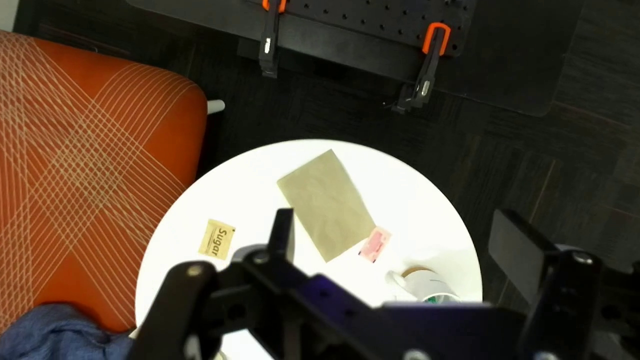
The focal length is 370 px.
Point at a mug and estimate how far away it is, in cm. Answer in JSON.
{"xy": [418, 285], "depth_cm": 56.1}
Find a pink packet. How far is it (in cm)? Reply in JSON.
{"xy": [374, 245], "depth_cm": 63.3}
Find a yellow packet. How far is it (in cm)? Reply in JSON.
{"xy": [218, 234], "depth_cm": 60.5}
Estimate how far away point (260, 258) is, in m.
0.114
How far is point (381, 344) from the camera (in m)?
0.072
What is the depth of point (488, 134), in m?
1.390
